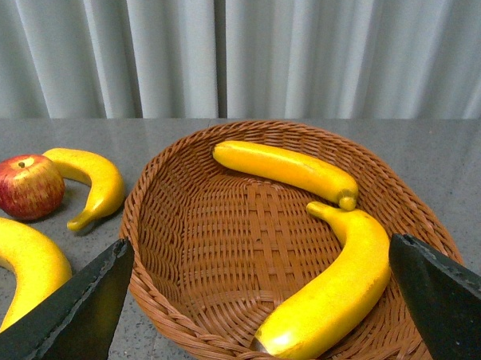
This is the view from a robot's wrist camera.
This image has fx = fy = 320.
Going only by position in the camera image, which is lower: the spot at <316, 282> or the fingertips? the spot at <316, 282>
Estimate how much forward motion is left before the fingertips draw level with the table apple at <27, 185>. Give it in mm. 210
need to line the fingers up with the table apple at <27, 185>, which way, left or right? left
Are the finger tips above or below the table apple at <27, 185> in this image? below
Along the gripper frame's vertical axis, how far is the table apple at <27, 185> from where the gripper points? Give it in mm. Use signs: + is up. -112
